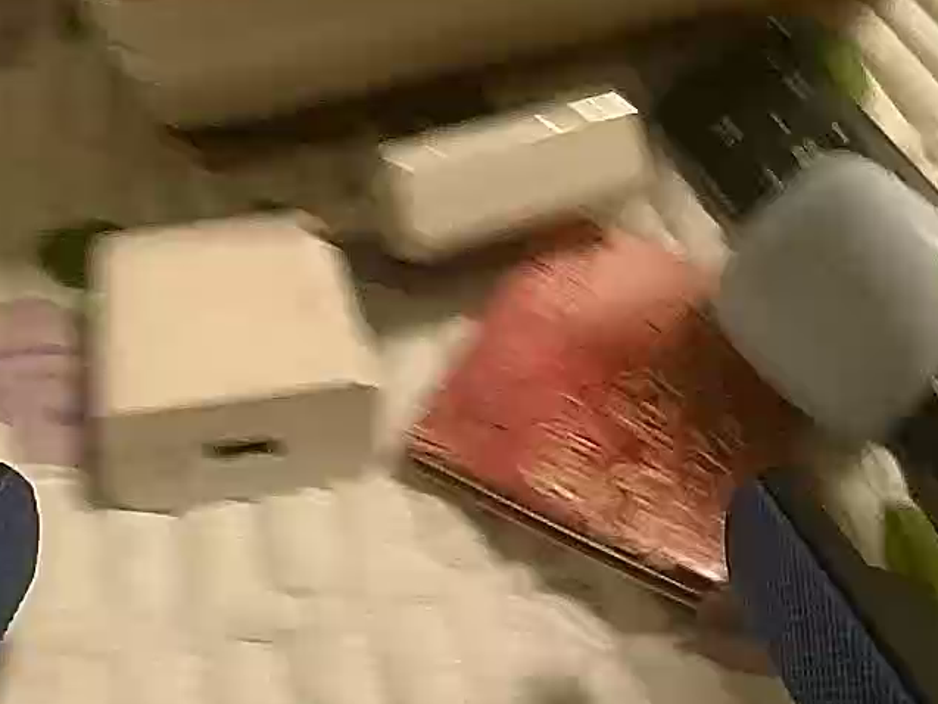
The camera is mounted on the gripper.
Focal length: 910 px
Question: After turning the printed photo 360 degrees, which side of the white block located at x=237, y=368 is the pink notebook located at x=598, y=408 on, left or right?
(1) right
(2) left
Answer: (1) right

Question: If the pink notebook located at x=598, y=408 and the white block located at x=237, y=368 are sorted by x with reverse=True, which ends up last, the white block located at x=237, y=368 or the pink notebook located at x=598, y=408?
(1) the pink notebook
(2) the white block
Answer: (2) the white block

